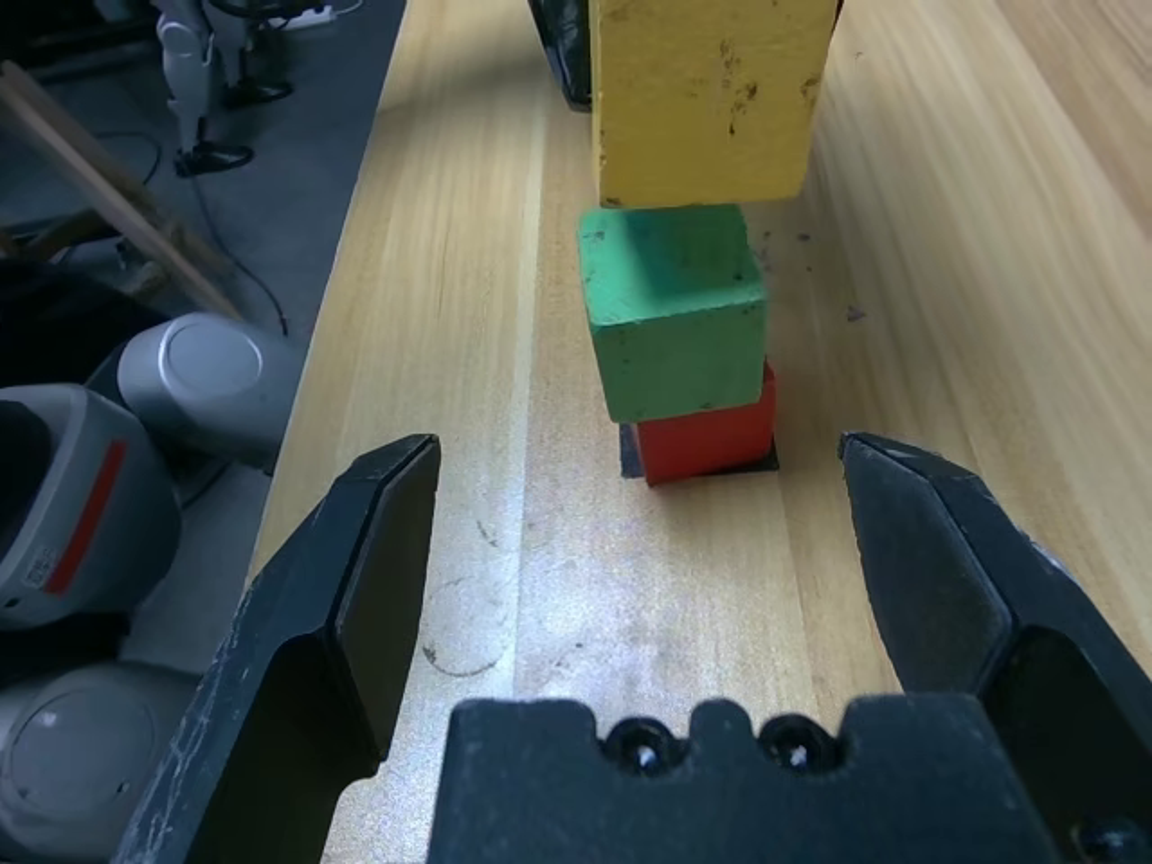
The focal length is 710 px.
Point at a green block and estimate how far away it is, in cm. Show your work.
Location: (674, 288)
Opposite edges: (589, 319), (766, 294)
Size in the image = sqrt((766 - 589)^2 + (319 - 294)^2) = 179 px
Actual size: about 4.0 cm
Distance = focal length * actual size / size in the image = 710 * 4.0 / 179 = 15.9 cm
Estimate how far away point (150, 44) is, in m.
2.39
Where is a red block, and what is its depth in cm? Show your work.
Location: (706, 441)
Opposite edges: (643, 467), (775, 406)
Size in the image = sqrt((775 - 643)^2 + (467 - 406)^2) = 145 px
Actual size: about 4.3 cm
Distance = focal length * actual size / size in the image = 710 * 4.3 / 145 = 21.1 cm
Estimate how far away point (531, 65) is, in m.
0.37
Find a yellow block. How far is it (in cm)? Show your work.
Location: (706, 89)
Opposite edges: (594, 103), (814, 103)
Size in the image = 814 - 594 = 220 px
Actual size: about 4.1 cm
Distance = focal length * actual size / size in the image = 710 * 4.1 / 220 = 13.2 cm
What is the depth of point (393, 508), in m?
0.10
